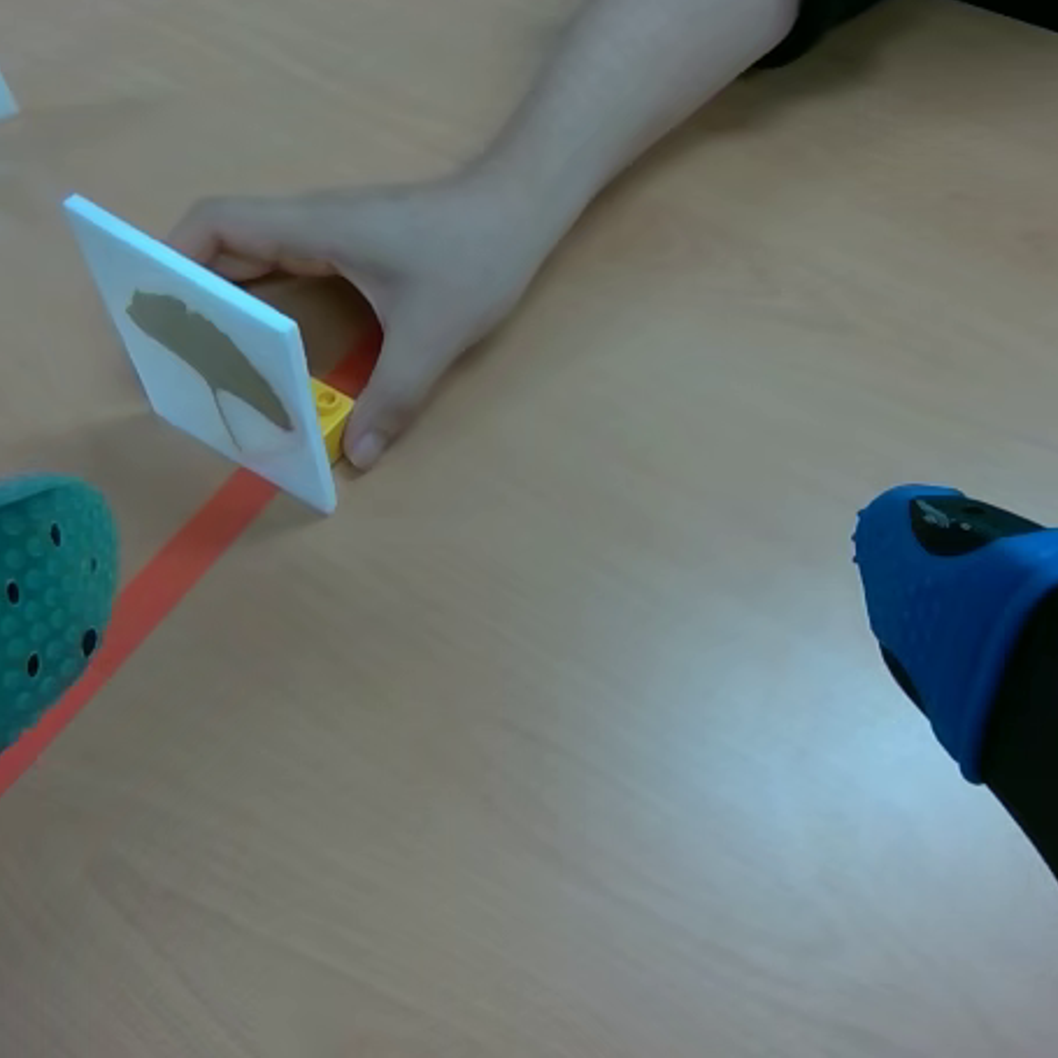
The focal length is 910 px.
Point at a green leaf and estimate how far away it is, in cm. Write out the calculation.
Location: (163, 315)
Edge pixels: (139, 291), (290, 429)
Size in the image = sqrt((290 - 139)^2 + (429 - 291)^2) = 205 px
Real size ≈ 6.6 cm
Distance from the camera = focal length * real size / size in the image = 910 * 6.6 / 205 = 29.3 cm
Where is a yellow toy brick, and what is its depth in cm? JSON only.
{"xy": [338, 401], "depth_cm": 36.0}
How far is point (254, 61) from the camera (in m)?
0.495
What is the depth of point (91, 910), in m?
0.270
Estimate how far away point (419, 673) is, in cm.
31.5
